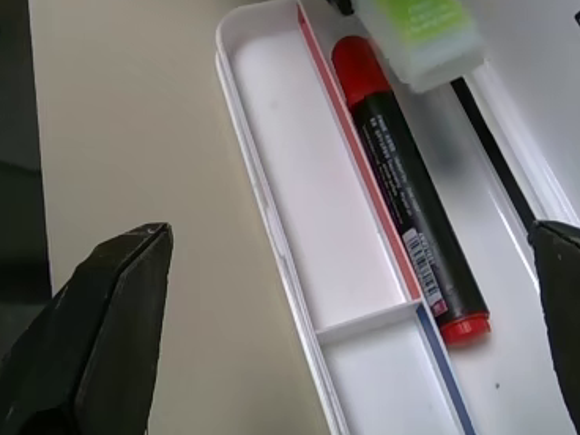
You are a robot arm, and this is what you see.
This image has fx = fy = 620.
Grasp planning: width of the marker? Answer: 1.7cm
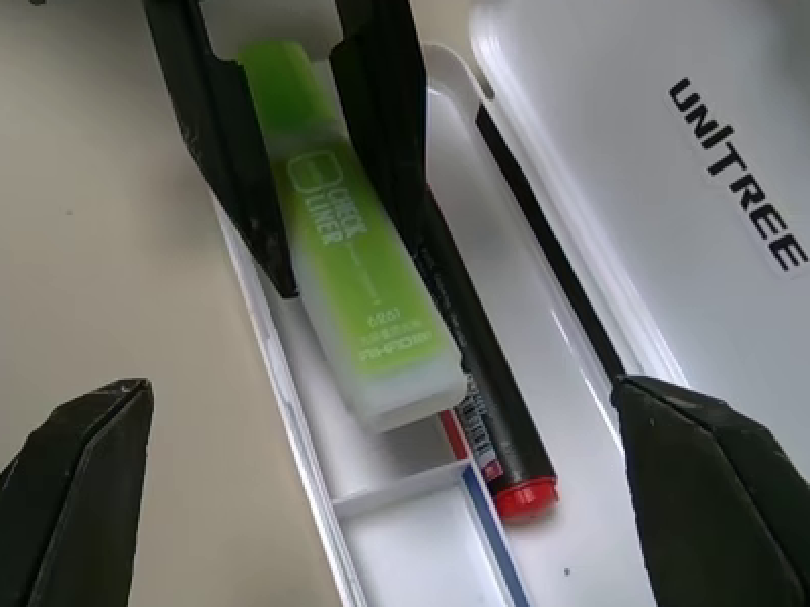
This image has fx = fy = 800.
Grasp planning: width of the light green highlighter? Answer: 2.2cm
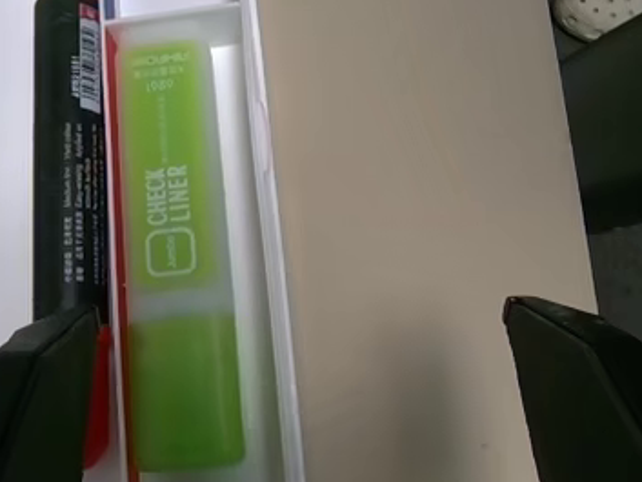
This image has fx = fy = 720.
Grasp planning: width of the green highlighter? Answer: 2.3cm
